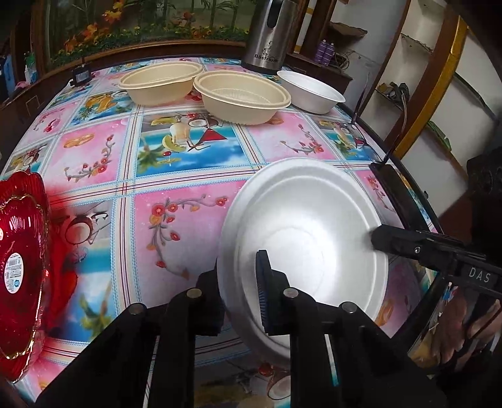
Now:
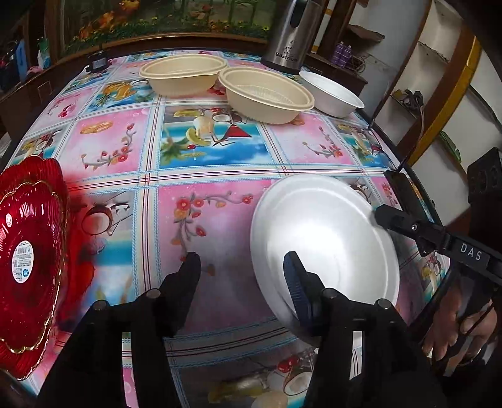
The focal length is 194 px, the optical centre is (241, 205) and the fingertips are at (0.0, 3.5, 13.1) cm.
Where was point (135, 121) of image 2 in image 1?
[115, 132]
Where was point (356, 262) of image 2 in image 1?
[343, 255]
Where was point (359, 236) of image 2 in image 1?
[345, 226]
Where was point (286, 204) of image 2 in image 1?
[261, 201]
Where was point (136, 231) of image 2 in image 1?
[114, 239]
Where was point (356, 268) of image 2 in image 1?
[343, 262]
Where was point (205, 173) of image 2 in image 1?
[180, 178]
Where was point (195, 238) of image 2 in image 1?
[170, 242]
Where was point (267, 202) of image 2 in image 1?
[241, 202]
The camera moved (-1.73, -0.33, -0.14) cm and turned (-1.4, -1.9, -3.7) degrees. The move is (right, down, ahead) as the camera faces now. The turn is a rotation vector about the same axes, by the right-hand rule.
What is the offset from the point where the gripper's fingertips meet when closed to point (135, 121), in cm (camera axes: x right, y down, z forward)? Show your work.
Same point in image 1: (115, 132)
Lens distortion: too large to triangulate
Estimated depth: about 21.1 cm
Right of the camera: about -14.0 cm
Down from the camera: about -11.1 cm
Offset = (right, down, depth) - fingertips = (-14.0, -11.1, 21.1) - (0.0, 3.5, 13.1) = (-14.0, -14.6, 8.0) cm
Between the fingers? no
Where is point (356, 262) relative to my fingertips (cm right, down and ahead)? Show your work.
Same point in image 1: (343, 255)
Lens distortion: too large to triangulate
Estimated depth: about 13.3 cm
Right of the camera: about 9.3 cm
Down from the camera: about 4.6 cm
Offset = (right, down, depth) - fingertips = (9.3, 4.6, 13.3) - (0.0, 3.5, 13.1) = (9.3, 1.1, 0.2) cm
Between the fingers? no
